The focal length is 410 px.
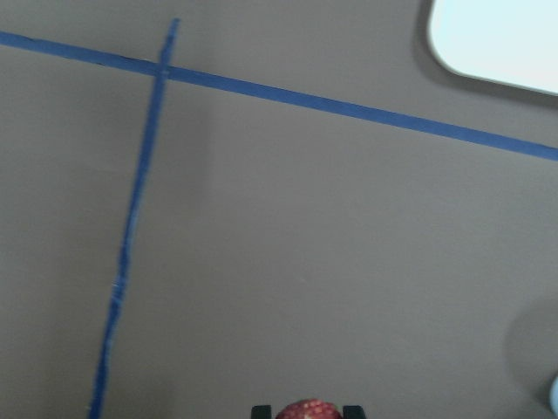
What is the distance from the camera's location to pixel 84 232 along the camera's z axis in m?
0.314

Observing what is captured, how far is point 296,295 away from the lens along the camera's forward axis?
1.055ft

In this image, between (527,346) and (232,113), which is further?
(527,346)

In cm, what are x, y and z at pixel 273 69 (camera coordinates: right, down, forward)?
(-0.5, -10.8, 30.7)

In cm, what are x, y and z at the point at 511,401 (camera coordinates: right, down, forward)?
(19.1, 15.6, 33.2)

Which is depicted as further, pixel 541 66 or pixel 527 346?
pixel 527 346

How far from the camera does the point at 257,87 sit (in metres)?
0.307

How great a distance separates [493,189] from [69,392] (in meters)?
0.374

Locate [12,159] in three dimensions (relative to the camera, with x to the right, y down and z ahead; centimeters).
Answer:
(-20.4, -4.0, 30.9)

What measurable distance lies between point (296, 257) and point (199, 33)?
0.607 ft

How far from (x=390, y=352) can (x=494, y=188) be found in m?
0.154

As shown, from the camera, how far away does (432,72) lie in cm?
30.9

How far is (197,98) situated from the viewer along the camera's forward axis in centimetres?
30.7

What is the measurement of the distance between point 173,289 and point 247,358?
81 millimetres

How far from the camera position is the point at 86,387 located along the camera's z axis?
0.324 m

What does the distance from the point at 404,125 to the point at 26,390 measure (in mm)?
366

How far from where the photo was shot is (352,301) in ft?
1.059

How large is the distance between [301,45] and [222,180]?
117 millimetres

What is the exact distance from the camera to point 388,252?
0.320m

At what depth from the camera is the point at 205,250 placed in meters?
0.317
